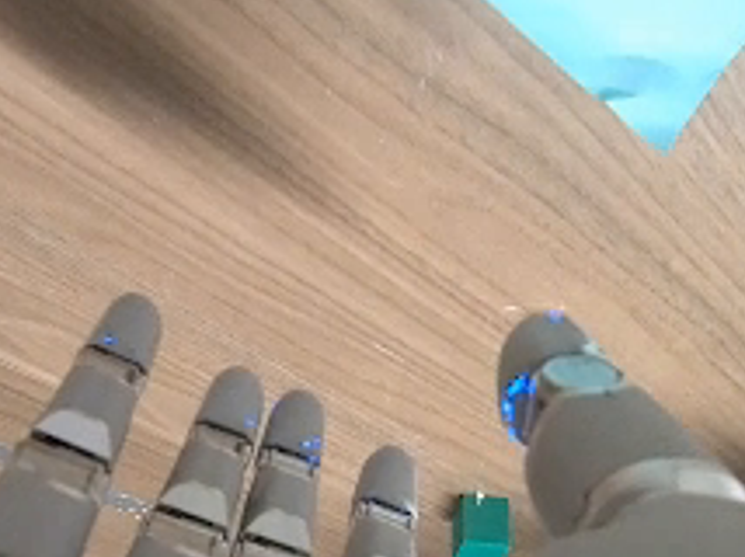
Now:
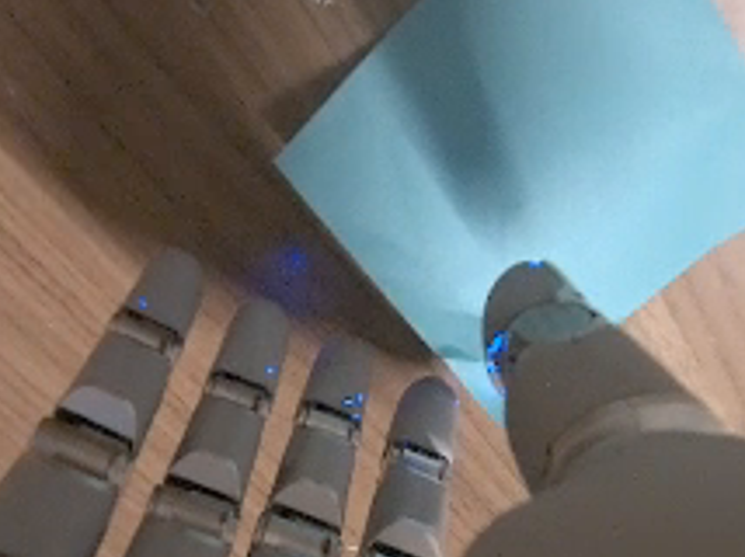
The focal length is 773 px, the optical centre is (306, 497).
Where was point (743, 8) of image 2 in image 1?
out of view
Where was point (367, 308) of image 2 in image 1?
[519, 75]
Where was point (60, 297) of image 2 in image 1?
[239, 138]
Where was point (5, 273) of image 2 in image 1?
[188, 128]
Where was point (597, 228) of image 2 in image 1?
out of view
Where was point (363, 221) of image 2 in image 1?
out of view
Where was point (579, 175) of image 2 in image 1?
out of view
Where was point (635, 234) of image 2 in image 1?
out of view
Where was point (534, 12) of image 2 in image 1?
out of view
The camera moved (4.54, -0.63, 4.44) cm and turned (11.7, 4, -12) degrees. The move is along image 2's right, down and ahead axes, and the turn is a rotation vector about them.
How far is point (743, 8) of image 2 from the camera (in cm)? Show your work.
In image 1: out of view, so can't triangulate
Depth ≈ 13.5 cm
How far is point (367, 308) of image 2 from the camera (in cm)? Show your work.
In image 1: (519, 75)
Lens distortion: small, but non-square pixels can throw off triangulation
Depth ≈ 19.2 cm
